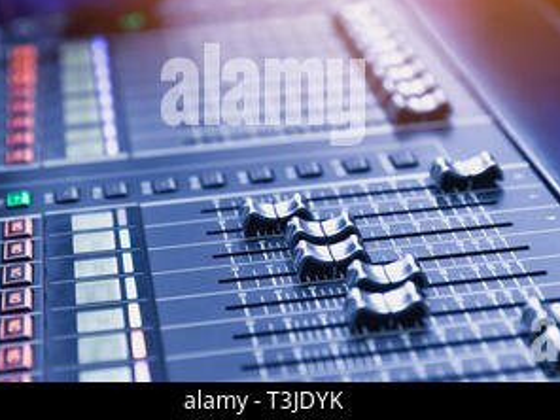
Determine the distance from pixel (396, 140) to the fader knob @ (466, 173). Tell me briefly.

Just about 4.4 cm.

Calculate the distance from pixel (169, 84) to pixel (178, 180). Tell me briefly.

They're about 8.4 cm apart.

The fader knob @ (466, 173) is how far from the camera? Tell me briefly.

Estimated at 52.9 cm.

